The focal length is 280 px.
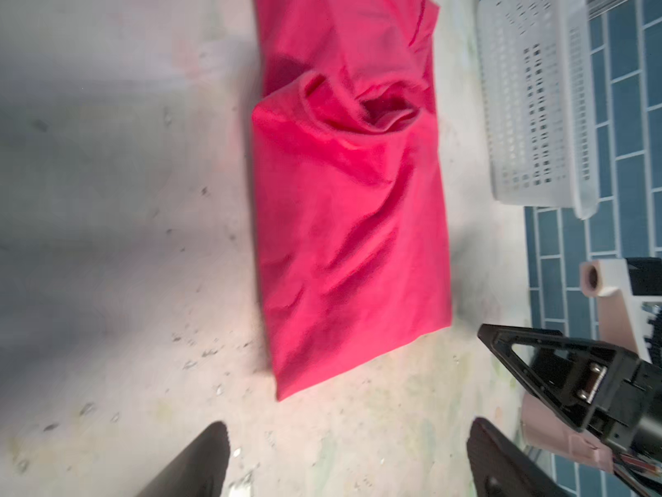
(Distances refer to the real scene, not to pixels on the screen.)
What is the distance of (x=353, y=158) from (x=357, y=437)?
207 millimetres

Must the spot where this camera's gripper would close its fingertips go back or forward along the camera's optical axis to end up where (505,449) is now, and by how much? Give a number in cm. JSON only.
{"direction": "back", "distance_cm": 2.2}

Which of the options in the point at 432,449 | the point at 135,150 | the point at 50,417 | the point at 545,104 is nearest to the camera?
the point at 50,417

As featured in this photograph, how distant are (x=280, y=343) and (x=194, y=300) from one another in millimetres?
54

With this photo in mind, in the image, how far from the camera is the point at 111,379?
0.418ft

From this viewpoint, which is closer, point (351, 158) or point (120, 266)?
point (120, 266)

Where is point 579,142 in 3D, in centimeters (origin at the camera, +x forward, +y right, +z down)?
(48.3, 44.7, -17.7)

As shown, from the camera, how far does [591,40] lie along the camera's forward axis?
499mm

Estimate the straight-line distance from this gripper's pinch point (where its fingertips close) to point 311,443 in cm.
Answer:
12.7

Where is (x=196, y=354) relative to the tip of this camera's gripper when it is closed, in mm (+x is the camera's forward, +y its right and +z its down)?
(60, -77, -4)

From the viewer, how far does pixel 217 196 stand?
6.48 inches

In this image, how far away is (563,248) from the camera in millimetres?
541

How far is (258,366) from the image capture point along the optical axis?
171 millimetres

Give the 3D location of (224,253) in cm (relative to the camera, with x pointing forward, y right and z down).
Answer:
(16.5, -6.1, 0.4)

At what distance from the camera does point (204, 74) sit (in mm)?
166

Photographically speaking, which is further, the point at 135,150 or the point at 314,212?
the point at 314,212

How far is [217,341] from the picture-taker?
15.7 cm

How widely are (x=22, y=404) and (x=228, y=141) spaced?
0.465 feet

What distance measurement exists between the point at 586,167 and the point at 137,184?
654 mm

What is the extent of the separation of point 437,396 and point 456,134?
12.53 inches

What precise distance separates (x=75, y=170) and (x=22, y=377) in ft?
0.260

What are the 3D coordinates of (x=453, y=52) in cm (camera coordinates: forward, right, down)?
(38.7, 16.8, -24.8)

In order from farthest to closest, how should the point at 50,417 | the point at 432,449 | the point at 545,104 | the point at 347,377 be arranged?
the point at 545,104, the point at 432,449, the point at 347,377, the point at 50,417

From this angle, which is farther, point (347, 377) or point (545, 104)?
point (545, 104)

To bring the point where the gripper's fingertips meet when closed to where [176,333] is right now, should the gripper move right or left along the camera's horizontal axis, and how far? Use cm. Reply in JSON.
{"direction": "left", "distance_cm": 8.4}

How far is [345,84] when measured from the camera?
0.639 ft

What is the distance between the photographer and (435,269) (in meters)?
0.281
